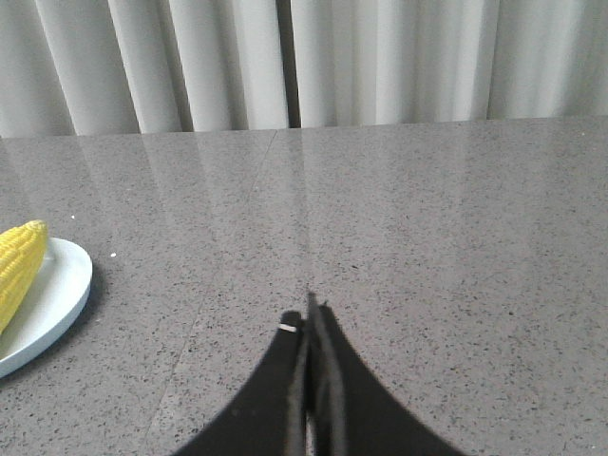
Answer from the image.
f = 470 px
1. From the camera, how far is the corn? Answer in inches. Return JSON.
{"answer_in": 14.8}
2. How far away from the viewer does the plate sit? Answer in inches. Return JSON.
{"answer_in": 15.7}
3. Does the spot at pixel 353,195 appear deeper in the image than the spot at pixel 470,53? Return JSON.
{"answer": false}
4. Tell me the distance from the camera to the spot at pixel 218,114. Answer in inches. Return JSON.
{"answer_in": 29.1}
